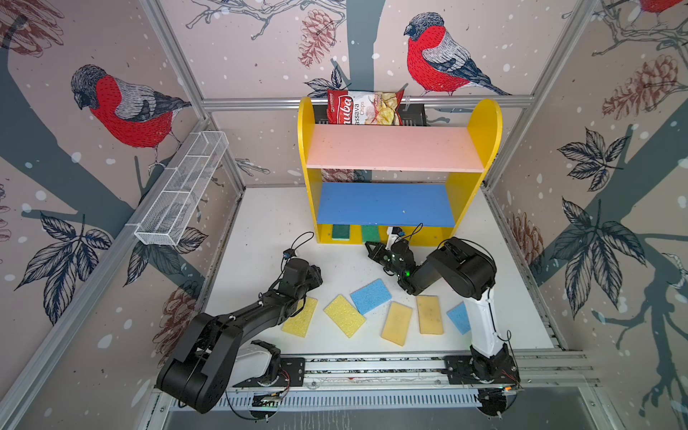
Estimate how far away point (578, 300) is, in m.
0.79
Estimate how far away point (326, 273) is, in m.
0.94
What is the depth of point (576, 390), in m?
0.73
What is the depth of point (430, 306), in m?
0.86
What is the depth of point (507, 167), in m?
1.15
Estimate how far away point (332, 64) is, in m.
0.88
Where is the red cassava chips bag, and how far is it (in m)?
(345, 107), 0.874 m
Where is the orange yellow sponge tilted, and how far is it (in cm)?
(395, 329), 81.6 cm
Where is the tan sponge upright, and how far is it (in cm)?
(429, 317), 83.7 cm
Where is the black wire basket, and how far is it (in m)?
(410, 114), 0.928 m
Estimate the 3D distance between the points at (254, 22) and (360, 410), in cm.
113.9
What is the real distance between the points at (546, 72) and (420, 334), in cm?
94.5
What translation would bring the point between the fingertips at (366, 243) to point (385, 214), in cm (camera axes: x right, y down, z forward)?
6.3, -11.4, -5.6
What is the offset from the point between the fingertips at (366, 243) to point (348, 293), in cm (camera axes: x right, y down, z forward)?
-7.0, 15.8, -10.0
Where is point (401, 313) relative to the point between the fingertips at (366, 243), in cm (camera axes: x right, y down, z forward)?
10.4, 20.5, -15.4
